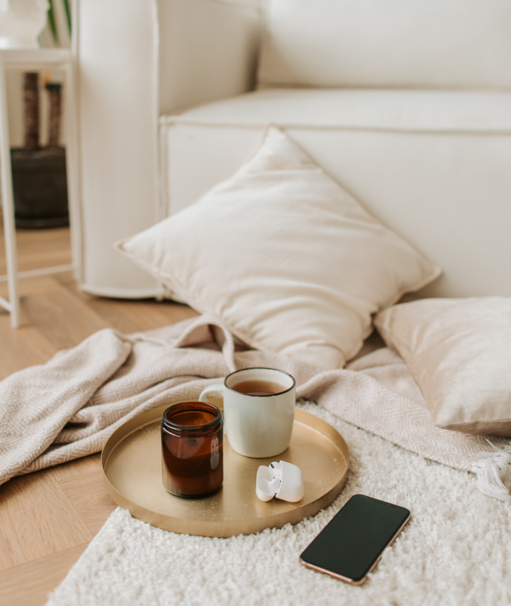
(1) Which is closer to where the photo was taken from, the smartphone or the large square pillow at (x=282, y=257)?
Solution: the smartphone
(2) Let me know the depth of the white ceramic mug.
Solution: around 1.08 m
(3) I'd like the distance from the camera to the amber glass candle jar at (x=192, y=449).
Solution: around 1.01 m
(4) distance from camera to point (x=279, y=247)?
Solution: around 1.50 m
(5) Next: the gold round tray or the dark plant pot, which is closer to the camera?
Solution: the gold round tray
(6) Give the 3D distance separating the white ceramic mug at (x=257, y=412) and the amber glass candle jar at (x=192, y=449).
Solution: around 0.11 m
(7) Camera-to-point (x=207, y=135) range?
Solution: around 1.75 m
